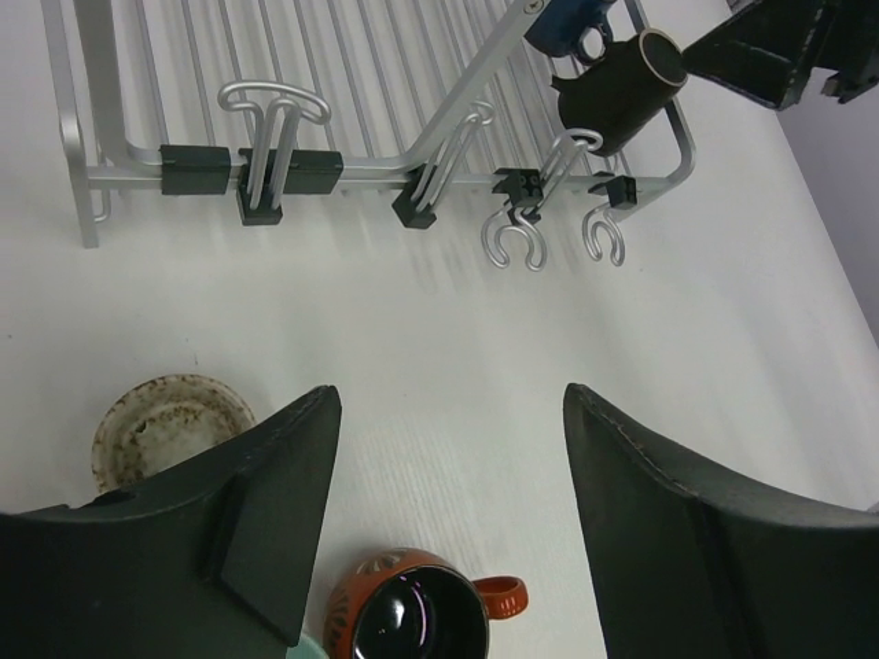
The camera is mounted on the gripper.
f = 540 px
Operator: Scanning this photo from bottom to top, which of the orange-red mug @ (404, 604) or the dark brown cup @ (611, 102) do you reach last?
Robot: the dark brown cup
Operator: If this image were projected onto a thin screen and watched from behind the screen, would the dark brown cup @ (611, 102) appear to the right or left of the orange-red mug @ (404, 604)?
Robot: left
Operator: To slide the dark brown cup @ (611, 102) away from the orange-red mug @ (404, 604), which way should I push it, right or left, from the camera's view?
Robot: right
Operator: If the image is read out row by row starting from the top, is the orange-red mug @ (404, 604) reached after the dark brown cup @ (611, 102)?
Robot: yes
Operator: A rope from the camera is just long enough to reach the dark blue cup @ (556, 33). Would it reach the orange-red mug @ (404, 604) too?
Robot: yes
